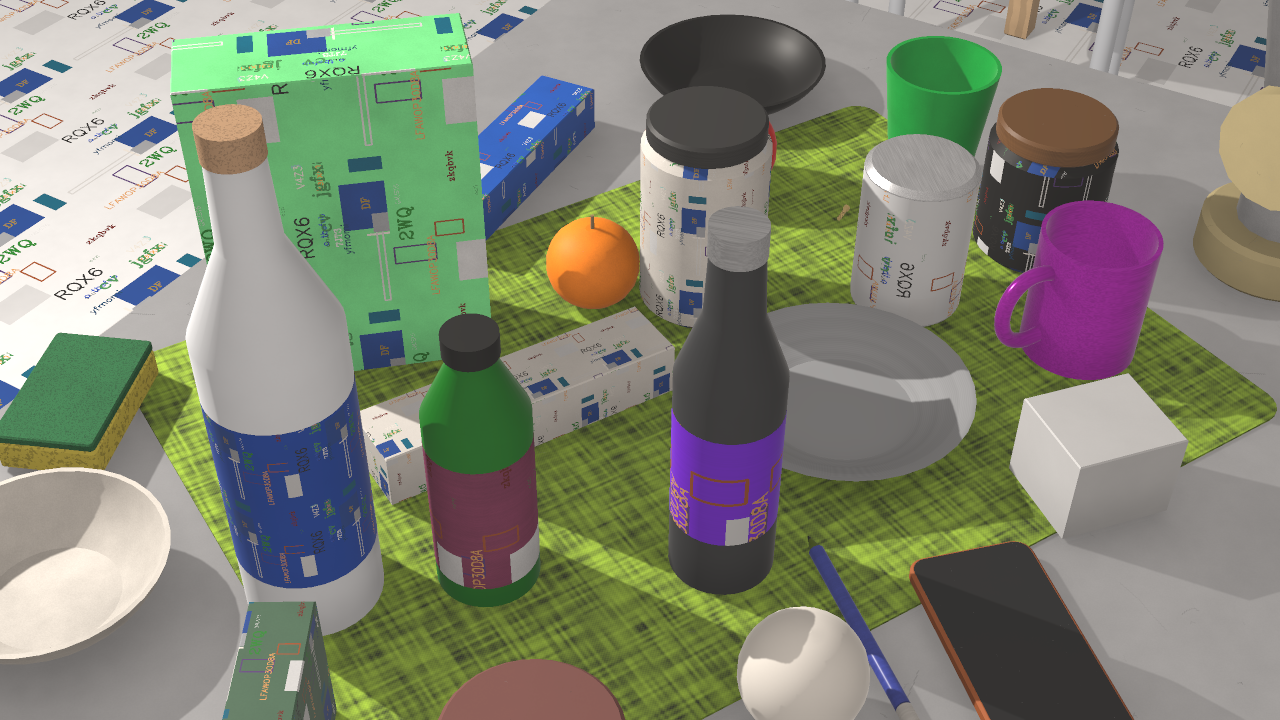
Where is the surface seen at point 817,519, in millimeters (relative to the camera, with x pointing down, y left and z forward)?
(93, -103, 925)

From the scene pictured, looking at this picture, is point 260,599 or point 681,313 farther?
point 681,313

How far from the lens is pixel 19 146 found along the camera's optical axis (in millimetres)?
2600

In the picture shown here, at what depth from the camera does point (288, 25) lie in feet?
9.55

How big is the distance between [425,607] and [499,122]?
0.44 m

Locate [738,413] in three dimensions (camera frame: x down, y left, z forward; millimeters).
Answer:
(27, -49, 792)

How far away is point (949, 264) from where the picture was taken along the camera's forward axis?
1.03 meters

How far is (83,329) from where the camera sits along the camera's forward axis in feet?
7.37

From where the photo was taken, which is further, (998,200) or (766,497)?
(998,200)

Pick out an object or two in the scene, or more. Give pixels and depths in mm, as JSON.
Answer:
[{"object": "bowl", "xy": [735, 58], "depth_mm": 1313}, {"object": "plate", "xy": [868, 393], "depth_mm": 1003}]

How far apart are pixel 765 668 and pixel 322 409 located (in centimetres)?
24.9

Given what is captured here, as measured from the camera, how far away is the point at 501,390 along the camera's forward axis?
79.4 centimetres

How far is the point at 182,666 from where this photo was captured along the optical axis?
84.3 centimetres

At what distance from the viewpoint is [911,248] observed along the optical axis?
101.1 cm

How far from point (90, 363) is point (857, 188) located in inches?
21.89

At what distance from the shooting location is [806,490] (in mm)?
943

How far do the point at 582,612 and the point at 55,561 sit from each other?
0.983ft

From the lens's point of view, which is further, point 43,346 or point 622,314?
point 43,346
